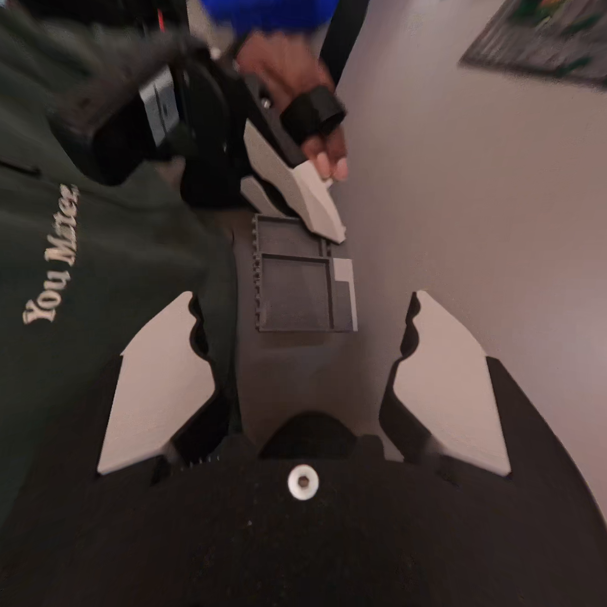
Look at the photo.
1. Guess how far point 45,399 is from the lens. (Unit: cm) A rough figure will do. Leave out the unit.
16
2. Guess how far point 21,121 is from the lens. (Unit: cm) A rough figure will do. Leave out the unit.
21
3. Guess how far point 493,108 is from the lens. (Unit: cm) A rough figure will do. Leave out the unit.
22
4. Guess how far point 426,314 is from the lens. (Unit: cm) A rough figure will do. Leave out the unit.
10
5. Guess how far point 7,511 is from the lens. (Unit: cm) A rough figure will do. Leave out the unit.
14
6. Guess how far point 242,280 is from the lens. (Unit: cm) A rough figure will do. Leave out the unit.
31
